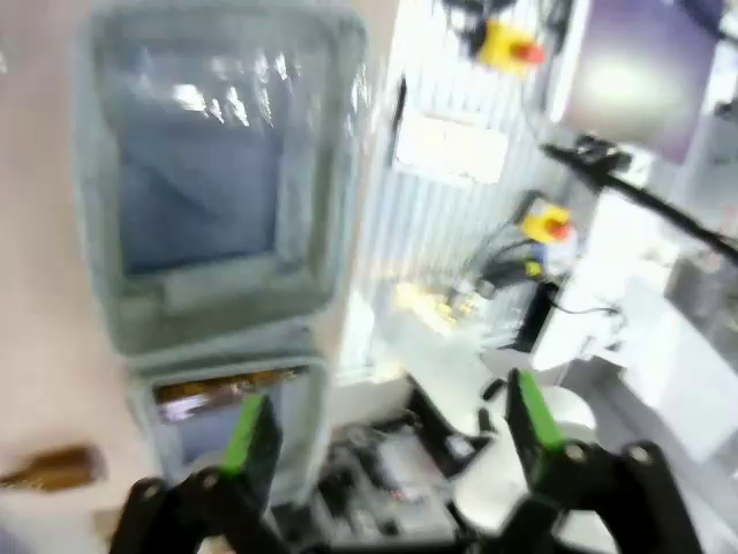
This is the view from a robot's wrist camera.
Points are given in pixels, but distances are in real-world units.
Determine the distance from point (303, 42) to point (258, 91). 61 mm
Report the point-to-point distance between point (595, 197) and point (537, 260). 184 mm
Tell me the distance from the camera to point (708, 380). 732 mm
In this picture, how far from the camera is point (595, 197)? 756 mm
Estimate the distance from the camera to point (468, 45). 545 mm
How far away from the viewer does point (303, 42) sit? 322 mm
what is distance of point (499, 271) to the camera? 805 mm
